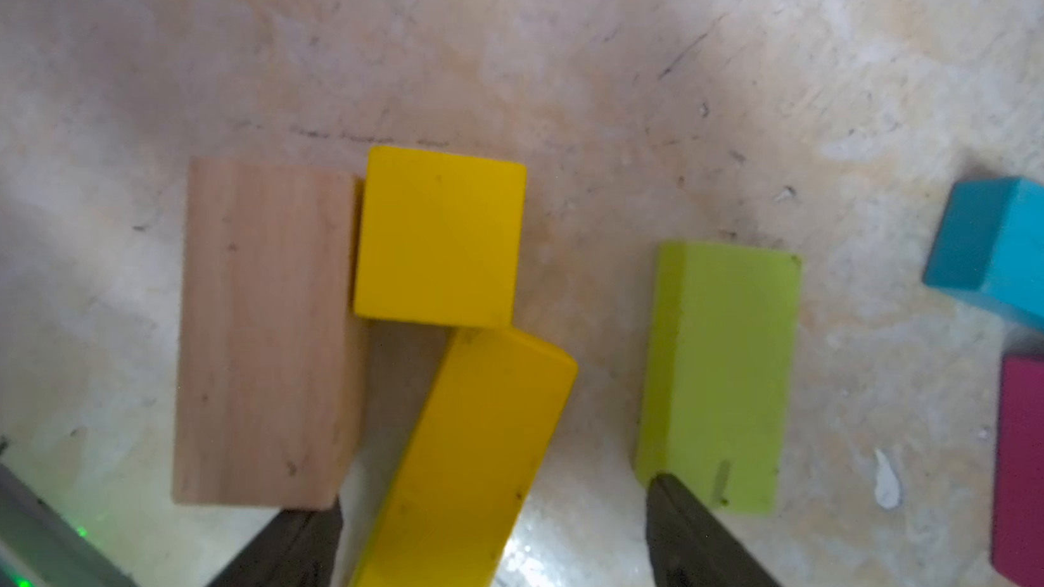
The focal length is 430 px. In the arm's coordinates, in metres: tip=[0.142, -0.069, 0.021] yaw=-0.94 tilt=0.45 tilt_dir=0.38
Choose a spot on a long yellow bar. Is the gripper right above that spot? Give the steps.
Long yellow bar: pixel (486, 408)
Where the gripper would land: (489, 494)
Error right in the image: about -0.001 m
Error up in the image: about 0.019 m
Image right, in the arm's axes = (cos(yaw), sin(yaw)) = (cos(-0.94), sin(-0.94)) = (0.590, -0.808)
Image up, in the arm's axes = (-sin(yaw), cos(yaw)) = (0.808, 0.590)
Move = error right * image right + error up * image up = -0.001 * (0.590, -0.808) + 0.019 * (0.808, 0.590) = (0.015, 0.012) m
New position = tip + move = (0.142, -0.069) + (0.015, 0.012) = (0.157, -0.057) m
Distance to move = sqrt(0.015^2 + 0.012^2) = 0.019 m
Lined up (within 0.02 m)? 0.019 < 0.02, so yes
